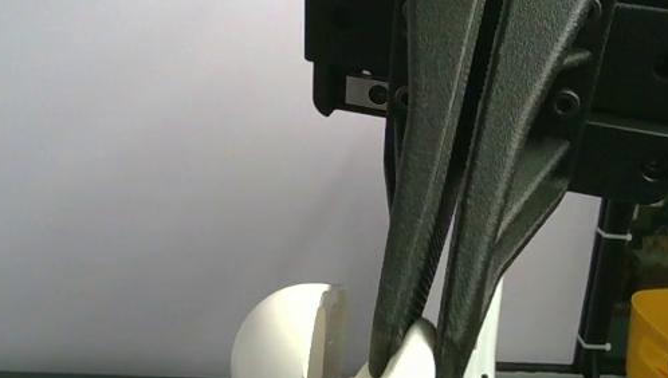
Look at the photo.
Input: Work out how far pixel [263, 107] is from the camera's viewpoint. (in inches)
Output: 28.2 in.
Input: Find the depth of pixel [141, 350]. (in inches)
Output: The depth is 31.4 in.
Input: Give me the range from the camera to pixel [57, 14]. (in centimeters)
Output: Pixel [57, 14] sits about 68.6 cm away.
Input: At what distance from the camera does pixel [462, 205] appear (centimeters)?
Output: That's 9.1 cm.
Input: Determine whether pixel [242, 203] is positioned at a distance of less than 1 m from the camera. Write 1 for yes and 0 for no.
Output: 1
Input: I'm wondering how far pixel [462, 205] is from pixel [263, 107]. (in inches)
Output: I get 25.2 in.
